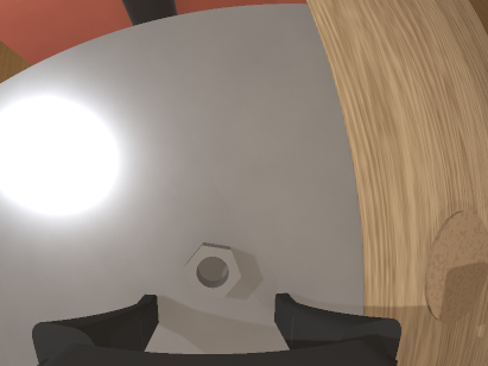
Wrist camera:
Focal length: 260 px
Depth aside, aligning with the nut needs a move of 0.2 in left and 0.7 in up.
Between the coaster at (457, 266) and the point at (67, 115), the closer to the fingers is the point at (67, 115).
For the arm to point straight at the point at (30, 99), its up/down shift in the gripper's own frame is 5.3 in up.
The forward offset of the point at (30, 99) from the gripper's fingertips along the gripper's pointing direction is 0.2 in.
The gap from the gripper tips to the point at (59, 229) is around 4.2 in.
